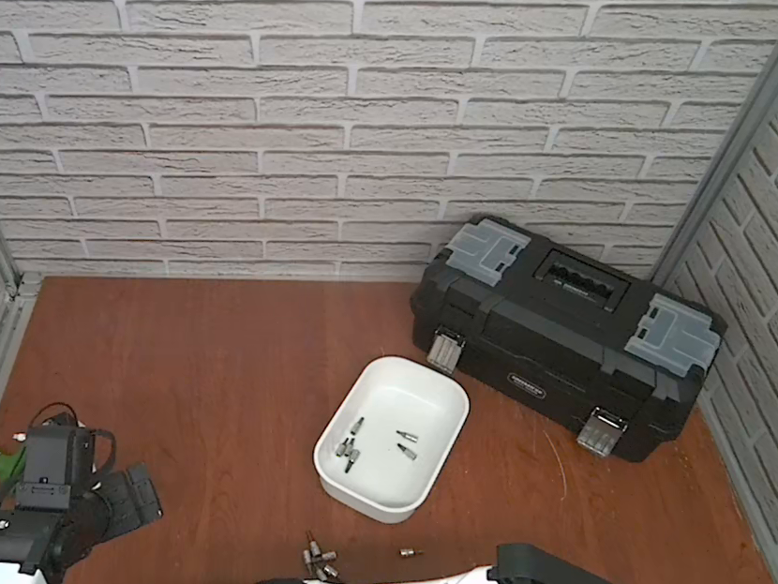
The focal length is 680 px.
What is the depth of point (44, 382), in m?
1.087
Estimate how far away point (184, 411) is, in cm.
105.2
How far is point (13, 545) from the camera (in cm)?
54.5
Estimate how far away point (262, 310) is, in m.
1.190
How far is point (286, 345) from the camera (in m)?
1.124
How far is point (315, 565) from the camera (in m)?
0.893
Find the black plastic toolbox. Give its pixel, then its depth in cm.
(503, 305), 96.1 cm
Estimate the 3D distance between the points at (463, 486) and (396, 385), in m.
0.183
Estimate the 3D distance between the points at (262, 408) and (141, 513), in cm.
35.3
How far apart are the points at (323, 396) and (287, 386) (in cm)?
6.5
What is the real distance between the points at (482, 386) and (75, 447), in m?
0.674
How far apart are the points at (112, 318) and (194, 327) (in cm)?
14.8
